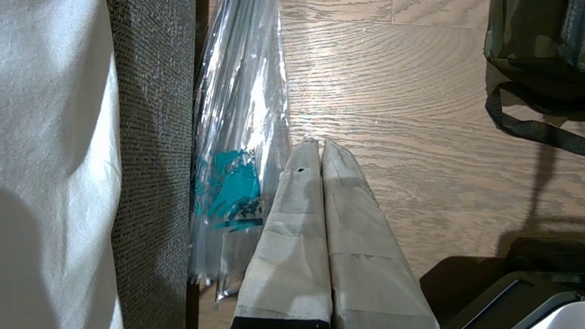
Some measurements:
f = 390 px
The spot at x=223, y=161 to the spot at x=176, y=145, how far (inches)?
4

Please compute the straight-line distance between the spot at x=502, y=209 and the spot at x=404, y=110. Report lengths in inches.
8

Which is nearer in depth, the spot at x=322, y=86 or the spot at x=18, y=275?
spot at x=18, y=275

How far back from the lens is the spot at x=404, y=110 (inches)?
22

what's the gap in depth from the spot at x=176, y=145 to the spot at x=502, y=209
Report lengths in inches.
7

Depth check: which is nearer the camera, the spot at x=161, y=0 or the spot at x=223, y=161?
spot at x=161, y=0

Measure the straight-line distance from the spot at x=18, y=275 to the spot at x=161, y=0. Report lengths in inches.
9

